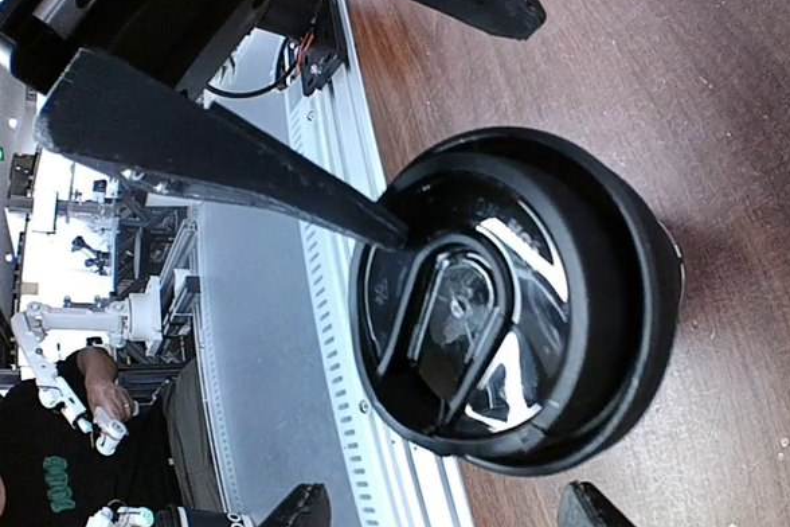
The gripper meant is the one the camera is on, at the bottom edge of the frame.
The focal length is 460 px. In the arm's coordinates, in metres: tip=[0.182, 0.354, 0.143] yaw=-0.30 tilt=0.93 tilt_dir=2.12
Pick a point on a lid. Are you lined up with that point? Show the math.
Lid: pixel (517, 297)
Spot straight below the gripper: (651, 414)
Gap right in the picture ≈ 0.015 m (as if seen from straight overhead; perspective puts the point's pixel left of the landing spot)
Gap up in the picture ≈ 0.047 m
Picture right, in the arm's axes = (cos(yaw), sin(yaw)) = (cos(-0.30), sin(-0.30)) = (0.955, -0.296)
Picture up, in the arm's axes = (-sin(yaw), cos(yaw)) = (0.296, 0.955)
Move = gap right × picture right + gap up × picture up = 0.015 × (0.955, -0.296) + 0.047 × (0.296, 0.955) = (0.028, 0.040) m
Goal = tip + move = (0.182, 0.354) + (0.028, 0.040) = (0.210, 0.394) m
Length of the move = √(0.028² + 0.040²) = 0.049 m
Lined up (within 0.02 m)? 0.049 ≥ 0.02, so no
